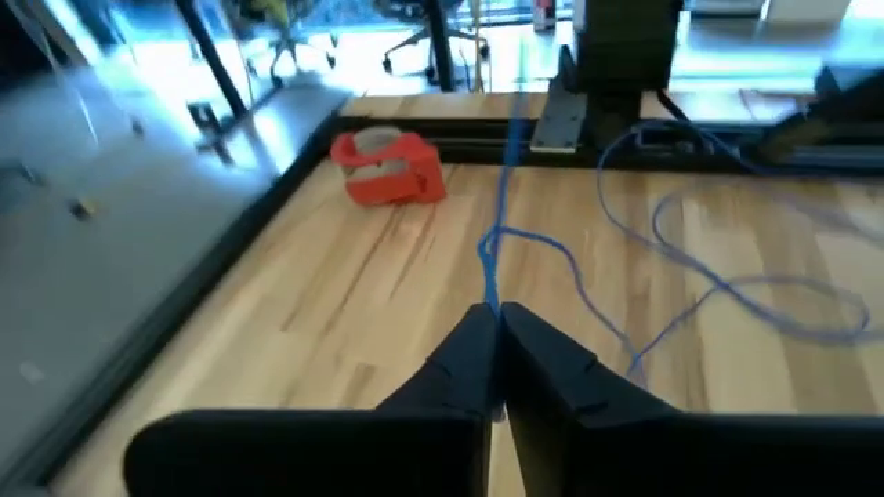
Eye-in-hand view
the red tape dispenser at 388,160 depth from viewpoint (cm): 47
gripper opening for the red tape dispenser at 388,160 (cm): 11
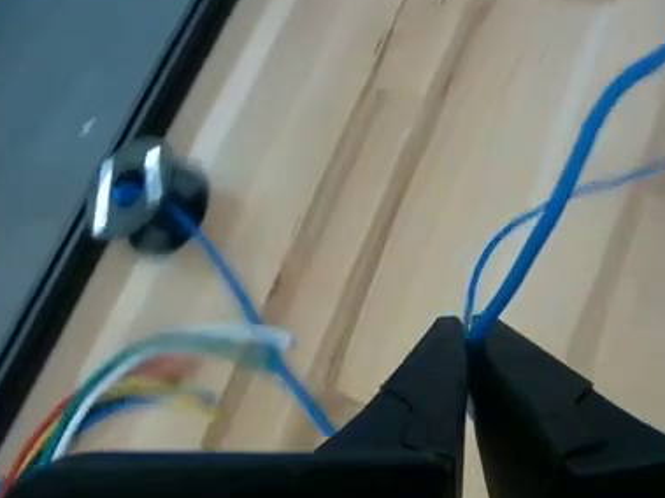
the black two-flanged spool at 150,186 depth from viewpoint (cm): 34
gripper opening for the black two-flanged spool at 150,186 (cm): 7
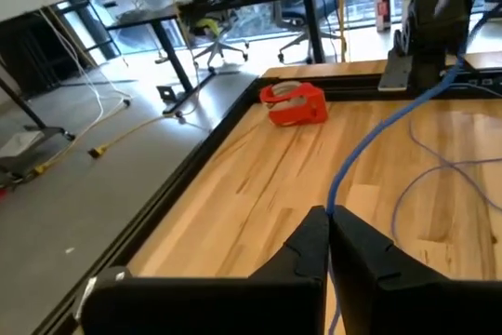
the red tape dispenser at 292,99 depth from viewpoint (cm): 54
